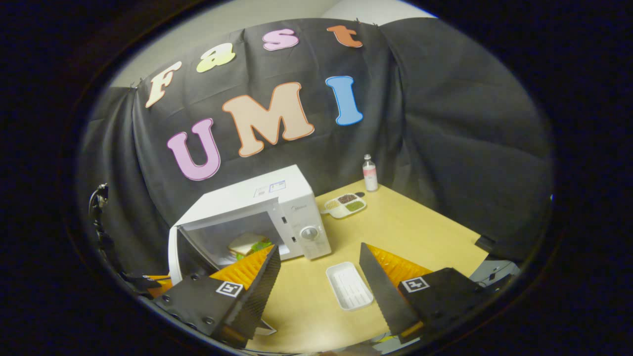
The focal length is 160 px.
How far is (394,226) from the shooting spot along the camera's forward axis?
476 mm

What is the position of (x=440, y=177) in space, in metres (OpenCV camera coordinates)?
(0.744, -0.029, 0.727)

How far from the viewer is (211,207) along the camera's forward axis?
1.294 ft

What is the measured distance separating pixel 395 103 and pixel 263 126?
76.2cm

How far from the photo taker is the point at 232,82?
0.51 m

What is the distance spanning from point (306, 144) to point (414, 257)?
2.171 feet

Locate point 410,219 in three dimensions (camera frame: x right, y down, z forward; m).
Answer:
(0.332, 0.151, 0.473)

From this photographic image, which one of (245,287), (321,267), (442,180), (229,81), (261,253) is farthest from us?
(442,180)

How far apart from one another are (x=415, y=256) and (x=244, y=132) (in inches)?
32.15

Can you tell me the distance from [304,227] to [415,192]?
3.075 feet

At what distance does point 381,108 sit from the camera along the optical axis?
0.73 m

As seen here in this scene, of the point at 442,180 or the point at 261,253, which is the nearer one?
the point at 261,253

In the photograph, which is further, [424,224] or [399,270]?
[424,224]

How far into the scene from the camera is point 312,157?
743 mm

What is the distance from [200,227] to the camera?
342mm

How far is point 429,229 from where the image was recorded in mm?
395

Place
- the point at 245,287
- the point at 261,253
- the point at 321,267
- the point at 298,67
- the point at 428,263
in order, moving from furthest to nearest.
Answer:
1. the point at 298,67
2. the point at 321,267
3. the point at 428,263
4. the point at 261,253
5. the point at 245,287

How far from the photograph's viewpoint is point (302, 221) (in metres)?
0.37

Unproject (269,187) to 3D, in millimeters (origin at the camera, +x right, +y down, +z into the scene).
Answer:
(-134, 17, 440)

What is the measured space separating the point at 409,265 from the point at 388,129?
913mm

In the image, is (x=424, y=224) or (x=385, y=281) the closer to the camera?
(x=385, y=281)

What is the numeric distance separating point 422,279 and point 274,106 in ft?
2.44

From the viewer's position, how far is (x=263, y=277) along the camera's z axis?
0.09 m
